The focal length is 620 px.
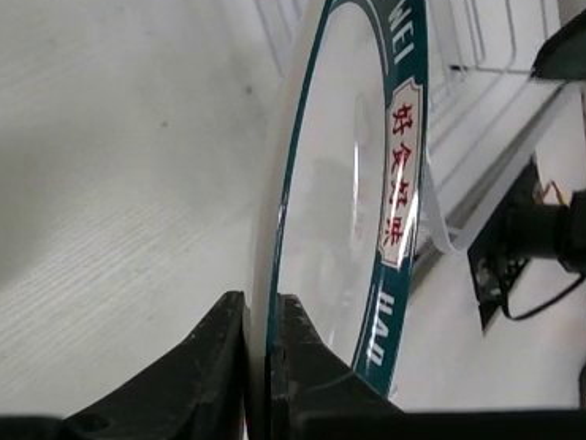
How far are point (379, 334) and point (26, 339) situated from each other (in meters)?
0.164

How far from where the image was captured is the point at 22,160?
0.920ft

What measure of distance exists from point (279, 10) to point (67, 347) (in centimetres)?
24.7

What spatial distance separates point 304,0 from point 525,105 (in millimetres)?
414

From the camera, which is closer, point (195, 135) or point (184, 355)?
point (184, 355)

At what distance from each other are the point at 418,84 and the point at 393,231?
0.059 meters

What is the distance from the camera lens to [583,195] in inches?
24.79

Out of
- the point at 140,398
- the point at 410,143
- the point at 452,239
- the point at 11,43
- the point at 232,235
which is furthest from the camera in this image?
the point at 452,239

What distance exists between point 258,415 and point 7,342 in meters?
0.207

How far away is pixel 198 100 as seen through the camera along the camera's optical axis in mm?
359

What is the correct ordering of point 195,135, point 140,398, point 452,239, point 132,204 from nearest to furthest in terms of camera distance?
1. point 140,398
2. point 132,204
3. point 195,135
4. point 452,239

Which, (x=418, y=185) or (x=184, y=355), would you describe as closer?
(x=184, y=355)

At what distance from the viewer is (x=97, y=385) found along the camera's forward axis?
0.316 metres

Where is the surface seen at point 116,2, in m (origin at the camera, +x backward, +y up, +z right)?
(-0.313, 0.110, -0.089)

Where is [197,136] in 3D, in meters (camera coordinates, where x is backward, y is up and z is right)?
(-0.359, 0.048, -0.056)

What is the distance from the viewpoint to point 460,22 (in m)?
0.598

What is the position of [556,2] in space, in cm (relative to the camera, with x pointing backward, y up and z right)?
(-81.4, 28.2, 34.2)

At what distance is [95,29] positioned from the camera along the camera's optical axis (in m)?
0.305

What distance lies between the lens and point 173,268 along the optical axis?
35.1cm

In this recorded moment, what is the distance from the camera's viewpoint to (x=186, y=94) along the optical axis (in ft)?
1.152

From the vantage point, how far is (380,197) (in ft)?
0.812

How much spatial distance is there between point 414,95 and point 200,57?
0.520ft

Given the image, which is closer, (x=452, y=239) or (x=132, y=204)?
(x=132, y=204)
